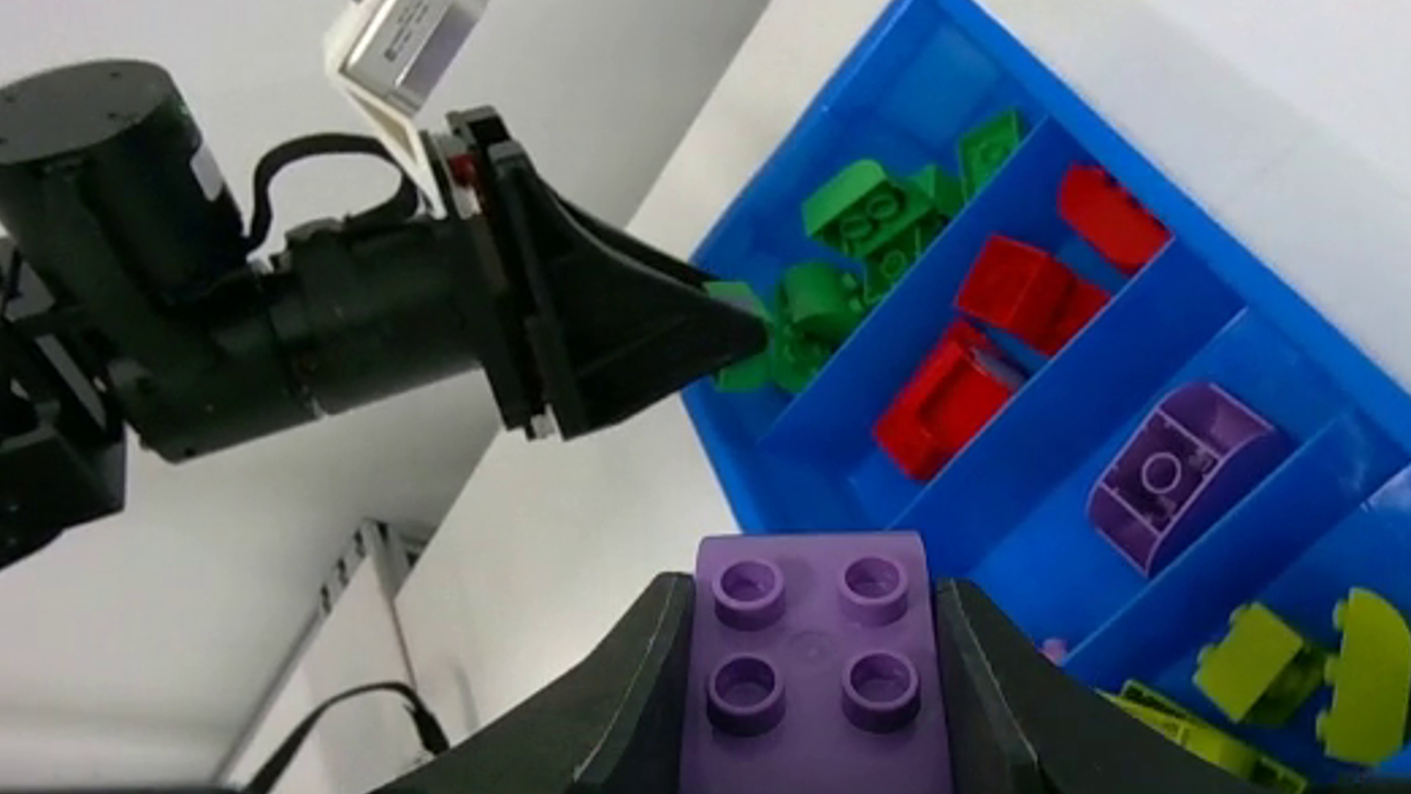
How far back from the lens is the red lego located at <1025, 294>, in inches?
It's about 15.5 inches away.
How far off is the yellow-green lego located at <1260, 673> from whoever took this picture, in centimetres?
The depth is 31.3 centimetres.
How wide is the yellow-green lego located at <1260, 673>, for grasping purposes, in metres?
Somewhere near 0.029 metres.
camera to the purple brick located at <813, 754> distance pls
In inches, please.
Maybe 4.8 inches.
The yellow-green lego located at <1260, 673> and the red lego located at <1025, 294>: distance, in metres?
I get 0.158 metres.
